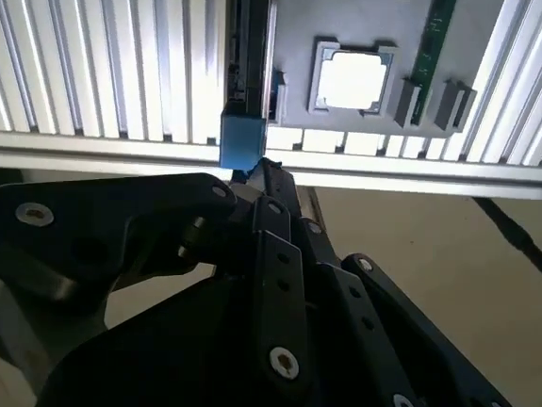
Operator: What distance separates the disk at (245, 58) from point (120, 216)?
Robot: Approximately 0.100 m.
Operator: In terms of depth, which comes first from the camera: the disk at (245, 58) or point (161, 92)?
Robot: The disk at (245, 58).
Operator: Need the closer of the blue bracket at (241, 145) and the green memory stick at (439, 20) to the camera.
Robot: The blue bracket.
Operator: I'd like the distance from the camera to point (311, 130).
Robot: Approximately 0.340 m.
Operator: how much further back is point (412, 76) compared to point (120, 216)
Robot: Approximately 0.220 m.
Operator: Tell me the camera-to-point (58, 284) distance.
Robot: Approximately 0.064 m.
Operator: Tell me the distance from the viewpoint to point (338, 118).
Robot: Approximately 0.321 m.
